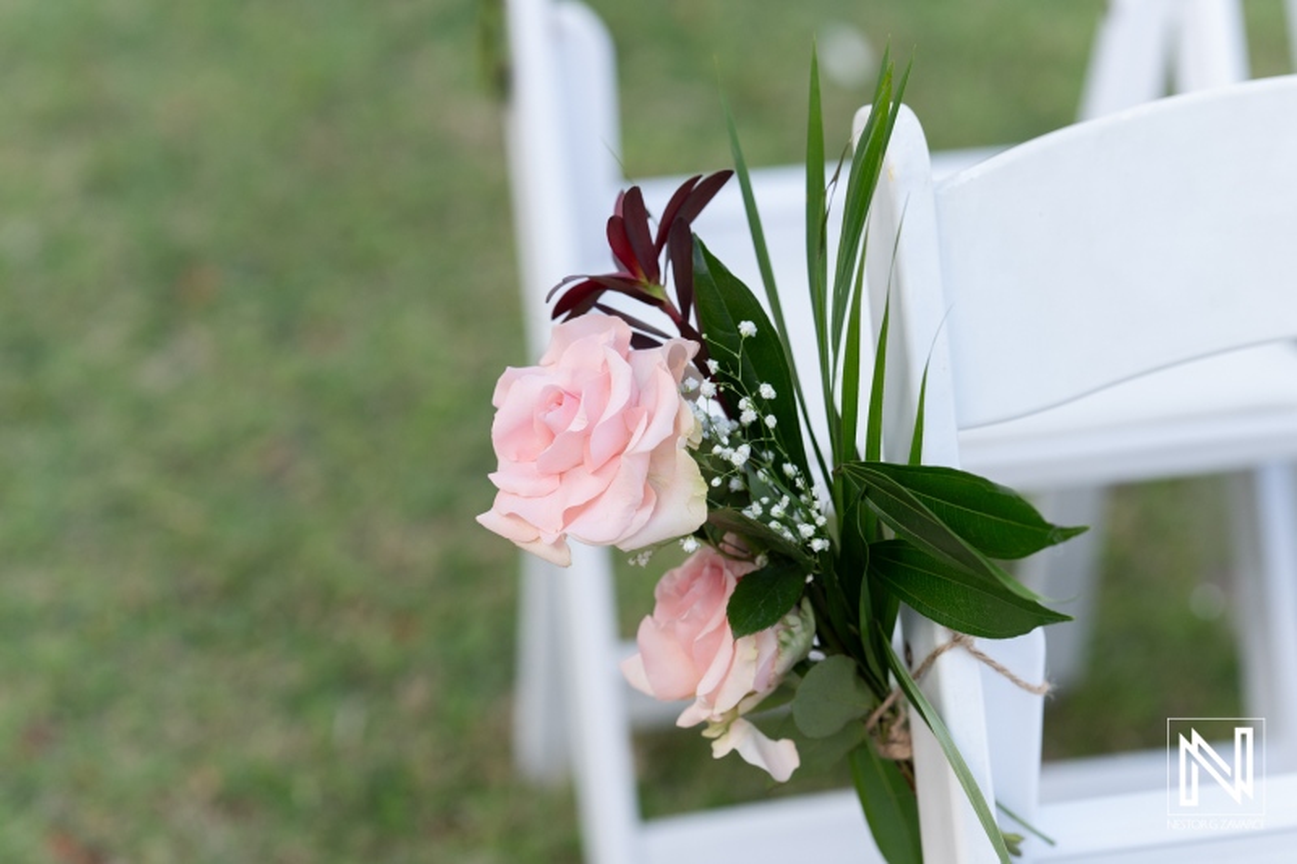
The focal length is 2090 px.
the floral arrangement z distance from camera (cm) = 70.9
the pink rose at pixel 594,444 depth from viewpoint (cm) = 65.1
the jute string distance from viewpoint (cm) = 74.3
